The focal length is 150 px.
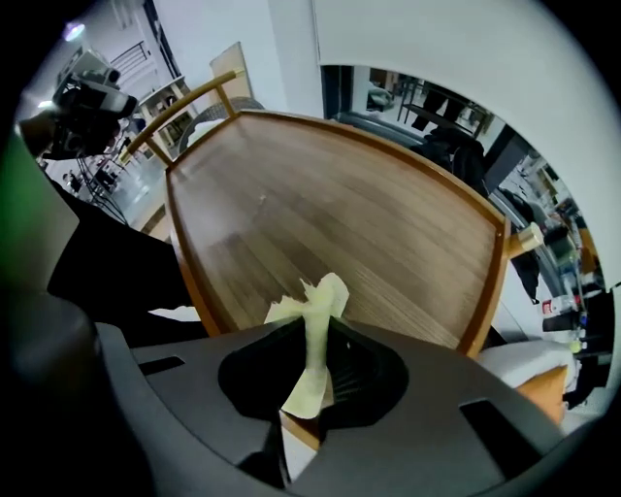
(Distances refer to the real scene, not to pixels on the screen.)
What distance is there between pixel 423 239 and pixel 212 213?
10.68 inches

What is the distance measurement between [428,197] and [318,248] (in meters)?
0.14

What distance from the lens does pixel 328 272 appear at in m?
0.14

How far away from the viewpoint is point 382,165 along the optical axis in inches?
6.75

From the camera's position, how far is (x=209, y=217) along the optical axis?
18.4cm

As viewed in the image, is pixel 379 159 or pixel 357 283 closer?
pixel 357 283

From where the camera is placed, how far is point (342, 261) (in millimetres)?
138

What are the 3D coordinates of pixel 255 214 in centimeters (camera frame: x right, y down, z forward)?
(-7.6, -4.1, 17.3)

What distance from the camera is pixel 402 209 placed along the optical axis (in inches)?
5.78

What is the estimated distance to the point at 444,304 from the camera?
0.11 m

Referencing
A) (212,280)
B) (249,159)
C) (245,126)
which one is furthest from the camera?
(245,126)

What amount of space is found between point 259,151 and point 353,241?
227 millimetres

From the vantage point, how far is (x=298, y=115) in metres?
0.24

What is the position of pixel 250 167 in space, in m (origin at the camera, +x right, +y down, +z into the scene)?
(-0.106, -0.129, 0.210)

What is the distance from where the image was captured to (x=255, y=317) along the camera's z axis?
13.0 cm

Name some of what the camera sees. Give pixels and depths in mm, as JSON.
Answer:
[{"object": "cloth", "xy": [325, 292], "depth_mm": 126}, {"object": "shelf", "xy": [340, 215], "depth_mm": 156}]

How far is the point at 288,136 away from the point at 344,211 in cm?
19.4

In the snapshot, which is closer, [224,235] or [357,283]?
[357,283]
